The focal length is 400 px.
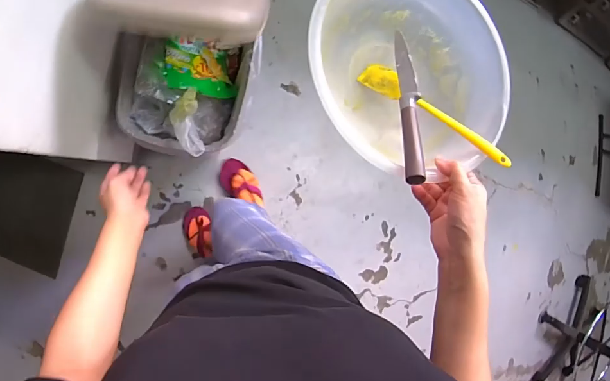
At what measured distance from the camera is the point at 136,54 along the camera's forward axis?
2.284ft

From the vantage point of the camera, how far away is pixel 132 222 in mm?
468

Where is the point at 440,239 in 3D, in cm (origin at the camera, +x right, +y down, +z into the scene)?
(14.4, 4.9, 39.4)

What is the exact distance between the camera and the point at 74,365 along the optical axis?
32.4 cm

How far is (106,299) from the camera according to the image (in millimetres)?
389

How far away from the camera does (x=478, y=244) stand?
367 millimetres

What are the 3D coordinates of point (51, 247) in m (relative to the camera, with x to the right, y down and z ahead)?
(-0.919, 0.215, 1.221)

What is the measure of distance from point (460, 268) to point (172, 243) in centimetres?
110.5

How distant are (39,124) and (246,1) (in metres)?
0.32

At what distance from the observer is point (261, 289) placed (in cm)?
34.5

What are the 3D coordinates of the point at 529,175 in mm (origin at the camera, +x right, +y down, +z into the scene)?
(1142, -73, 1735)

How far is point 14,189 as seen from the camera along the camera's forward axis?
113.9 cm

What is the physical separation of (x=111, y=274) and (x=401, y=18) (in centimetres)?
48.7

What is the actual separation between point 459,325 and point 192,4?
18.28 inches

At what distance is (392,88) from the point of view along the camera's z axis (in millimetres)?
465

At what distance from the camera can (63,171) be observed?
114.5 cm
